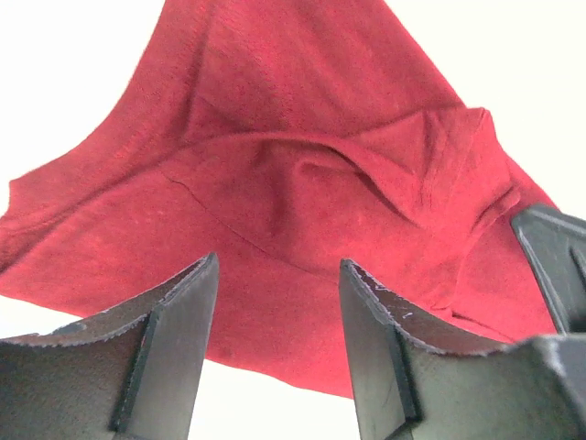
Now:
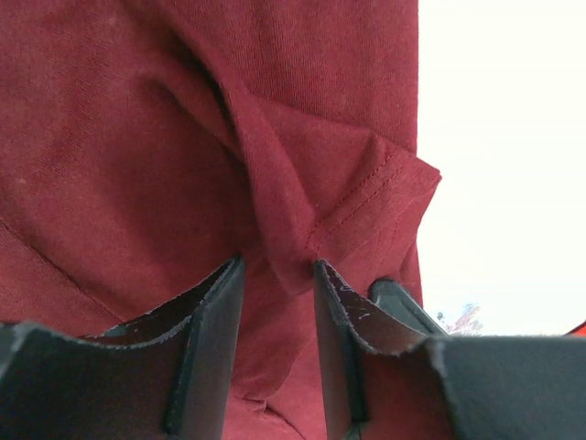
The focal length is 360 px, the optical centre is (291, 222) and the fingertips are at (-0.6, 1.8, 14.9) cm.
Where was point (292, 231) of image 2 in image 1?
[408, 192]
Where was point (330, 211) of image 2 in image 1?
[425, 169]
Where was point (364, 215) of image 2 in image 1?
[448, 160]
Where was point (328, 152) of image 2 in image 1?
[403, 138]
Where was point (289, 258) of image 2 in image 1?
[414, 208]
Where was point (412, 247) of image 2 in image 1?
[508, 161]
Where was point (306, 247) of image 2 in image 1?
[421, 197]
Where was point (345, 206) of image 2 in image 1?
[432, 161]
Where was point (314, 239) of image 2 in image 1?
[425, 190]
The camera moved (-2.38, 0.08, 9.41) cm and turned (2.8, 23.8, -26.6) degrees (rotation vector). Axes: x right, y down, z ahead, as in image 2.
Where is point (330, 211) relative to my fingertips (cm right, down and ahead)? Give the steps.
In image 1: (425, 169)
Lens distortion: small
Without the rotation = (425, 169) rotated by (-2.8, -23.8, 26.6) degrees = (279, 217)
Parallax in x = 279 - 330 = -51 px
Pixels from centre = 279 - 291 = -12 px
Depth = (focal length × move right - pixels from centre × move ahead) / parallax = (360 × (-2.38) - (-12) × 9.41) / (-51) = (-856.8 - (-112.92)) / (-51) = -743.88 / (-51) = 14.6 cm
Right of the camera = (x - centre x) × depth / focal length = (330 - 291) × 14.6 / 360 = 1.6 cm
Down from the camera = (y - centre y) × depth / focal length = (211 - 222) × 14.6 / 360 = -0.4 cm
Offset = (right, down, depth) - fingertips = (1.6, -0.4, 14.6) - (-0.6, 1.8, 14.9) = (2.2, -2.2, -0.3) cm
If I closed now, would that point be between the fingertips? no
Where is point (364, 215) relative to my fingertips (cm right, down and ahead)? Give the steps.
In image 1: (448, 160)
Lens distortion: small
Without the rotation = (448, 160) rotated by (-2.8, -23.8, 26.6) degrees = (300, 219)
Parallax in x = 300 - 364 = -64 px
Pixels from centre = 300 - 291 = 9 px
Depth = (focal length × move right - pixels from centre × move ahead) / parallax = (360 × (-2.38) - 9 × 9.41) / (-64) = (-856.8 - 84.69) / (-64) = -941.49 / (-64) = 14.7 cm
Right of the camera = (x - centre x) × depth / focal length = (364 - 291) × 14.7 / 360 = 3.0 cm
Down from the camera = (y - centre y) × depth / focal length = (215 - 222) × 14.7 / 360 = -0.3 cm
Offset = (right, down, depth) - fingertips = (3.0, -0.3, 14.7) - (-0.6, 1.8, 14.9) = (3.6, -2.1, -0.2) cm
If I closed now, would that point be between the fingertips? maybe
